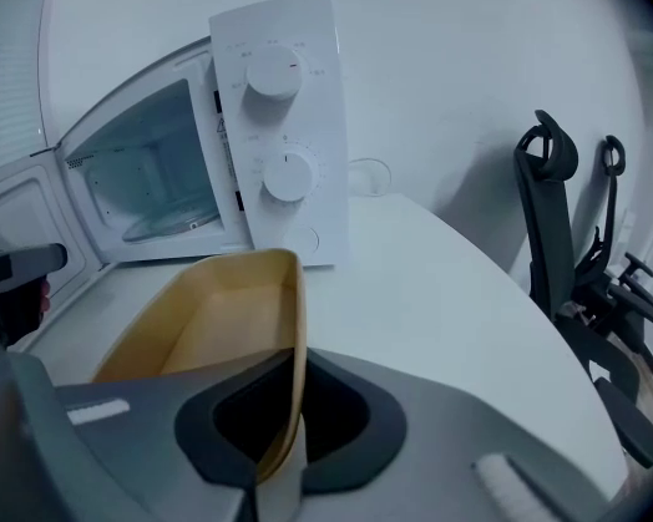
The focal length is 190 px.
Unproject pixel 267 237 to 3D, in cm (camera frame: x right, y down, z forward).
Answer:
(-6.5, -2.6, 19.9)

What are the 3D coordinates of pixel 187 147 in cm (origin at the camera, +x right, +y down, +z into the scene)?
(-32.6, -27.7, 33.9)

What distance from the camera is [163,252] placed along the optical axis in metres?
0.222

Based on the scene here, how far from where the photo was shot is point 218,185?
0.577 feet

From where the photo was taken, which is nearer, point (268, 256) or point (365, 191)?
point (268, 256)

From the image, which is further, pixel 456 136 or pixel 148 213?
pixel 456 136

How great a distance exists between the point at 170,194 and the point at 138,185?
0.088 meters

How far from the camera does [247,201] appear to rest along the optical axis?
0.578 ft

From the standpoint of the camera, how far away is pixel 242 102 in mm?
124

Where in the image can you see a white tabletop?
(450, 307)

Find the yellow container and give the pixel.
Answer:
[208,317]

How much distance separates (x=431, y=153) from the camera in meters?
0.462

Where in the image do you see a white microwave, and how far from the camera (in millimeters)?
(277, 131), 142 millimeters

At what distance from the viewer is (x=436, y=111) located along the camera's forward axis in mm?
394

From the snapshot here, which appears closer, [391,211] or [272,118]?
[272,118]

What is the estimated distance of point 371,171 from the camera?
1.562 ft

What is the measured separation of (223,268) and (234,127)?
131mm

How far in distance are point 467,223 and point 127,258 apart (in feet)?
3.015

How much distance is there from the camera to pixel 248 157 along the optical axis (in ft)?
0.501

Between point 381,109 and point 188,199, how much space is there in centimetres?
52.6
